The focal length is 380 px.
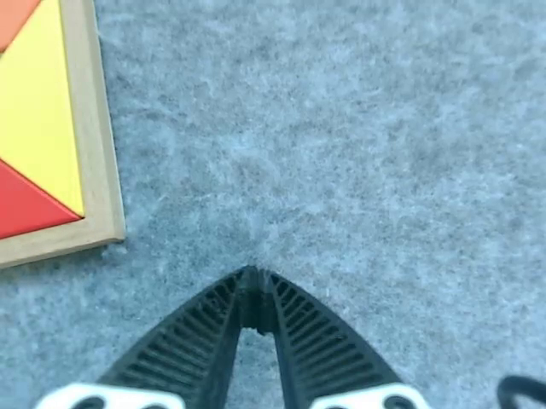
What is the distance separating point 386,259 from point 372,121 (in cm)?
5.0

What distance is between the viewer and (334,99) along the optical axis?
0.144 m

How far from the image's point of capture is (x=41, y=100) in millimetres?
148

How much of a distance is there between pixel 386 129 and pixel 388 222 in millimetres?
34

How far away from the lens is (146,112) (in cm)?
15.2

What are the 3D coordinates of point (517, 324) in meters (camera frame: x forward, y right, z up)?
(0.127, 0.077, -0.039)

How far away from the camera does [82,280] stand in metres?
0.145

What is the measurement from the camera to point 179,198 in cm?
14.5

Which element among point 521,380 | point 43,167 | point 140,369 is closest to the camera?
point 140,369

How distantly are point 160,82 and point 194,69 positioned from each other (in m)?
0.014

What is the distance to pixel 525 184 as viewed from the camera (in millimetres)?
132

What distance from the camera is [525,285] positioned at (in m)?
0.128

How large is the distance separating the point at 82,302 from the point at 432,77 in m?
0.153

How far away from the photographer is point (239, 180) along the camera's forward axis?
143mm

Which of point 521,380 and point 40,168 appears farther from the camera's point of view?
point 40,168

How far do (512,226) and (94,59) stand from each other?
0.547ft

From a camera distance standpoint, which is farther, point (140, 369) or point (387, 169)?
point (387, 169)

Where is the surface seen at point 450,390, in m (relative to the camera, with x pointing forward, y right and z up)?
(0.125, 0.054, -0.060)

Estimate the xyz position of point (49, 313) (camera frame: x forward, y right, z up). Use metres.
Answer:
(0.144, -0.087, -0.041)

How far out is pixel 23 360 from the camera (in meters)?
0.142

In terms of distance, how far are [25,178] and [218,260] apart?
3.10 inches

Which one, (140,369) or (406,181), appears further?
(406,181)

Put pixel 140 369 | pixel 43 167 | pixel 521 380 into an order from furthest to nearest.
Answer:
pixel 43 167 → pixel 521 380 → pixel 140 369
